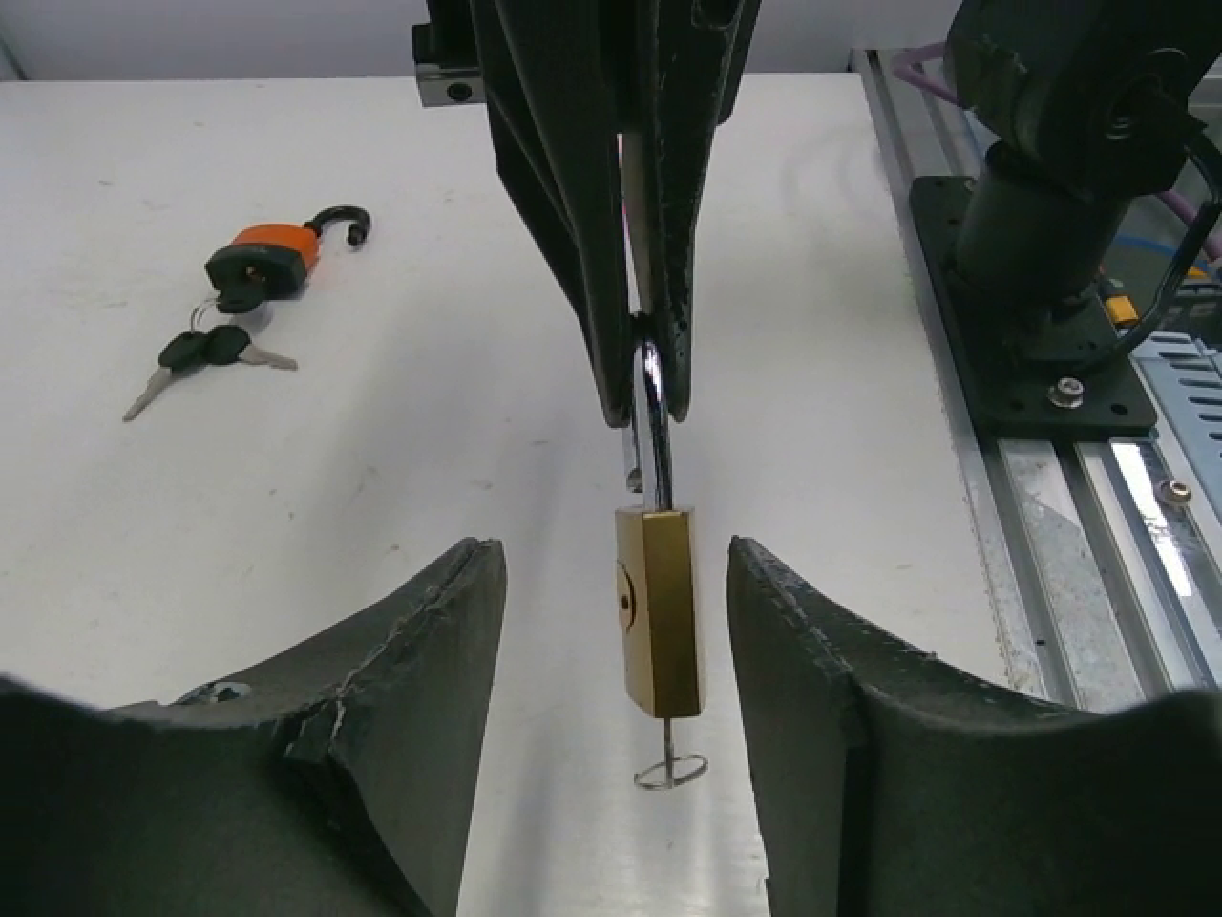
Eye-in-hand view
How long is the brass padlock? (Unit: mm) A rough figure will do. Answer: About 39 millimetres.
Estimate how far the small key located at x=231, y=344 lies from the brass padlock located at x=663, y=673 in the physical scene. (Unit: mm) A rough figure will do. Answer: About 305 millimetres.
